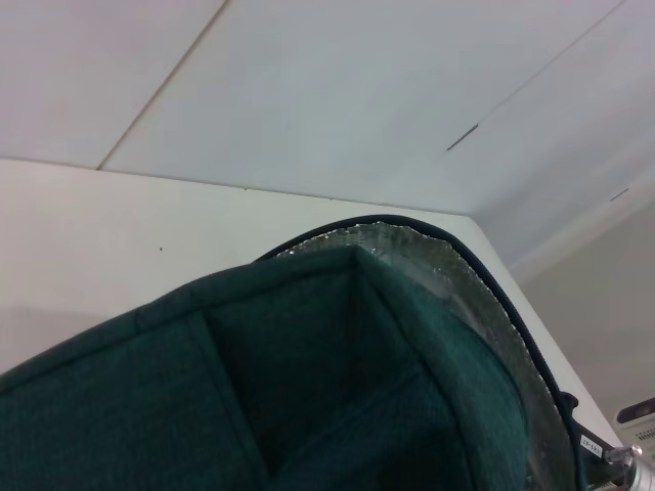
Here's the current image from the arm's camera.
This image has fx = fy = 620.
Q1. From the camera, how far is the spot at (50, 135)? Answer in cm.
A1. 37.0

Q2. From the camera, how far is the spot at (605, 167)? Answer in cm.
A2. 97.4

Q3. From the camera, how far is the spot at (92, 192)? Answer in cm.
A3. 40.2

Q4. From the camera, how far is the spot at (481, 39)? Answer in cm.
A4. 49.8

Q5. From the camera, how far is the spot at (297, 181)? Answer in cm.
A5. 56.0

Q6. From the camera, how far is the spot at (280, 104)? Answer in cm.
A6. 44.8

